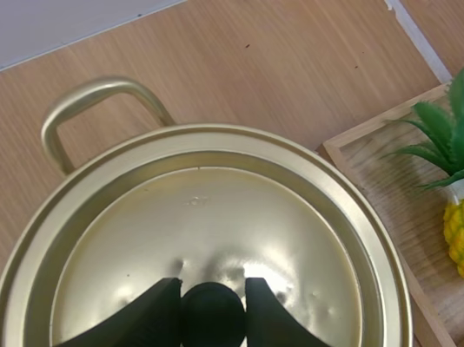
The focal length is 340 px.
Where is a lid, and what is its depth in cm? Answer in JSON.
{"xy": [195, 203], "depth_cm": 15.2}
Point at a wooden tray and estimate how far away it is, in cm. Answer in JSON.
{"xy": [462, 324], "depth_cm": 21.6}
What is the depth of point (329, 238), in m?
0.154
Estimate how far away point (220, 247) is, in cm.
14.6
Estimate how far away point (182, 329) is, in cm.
11.9
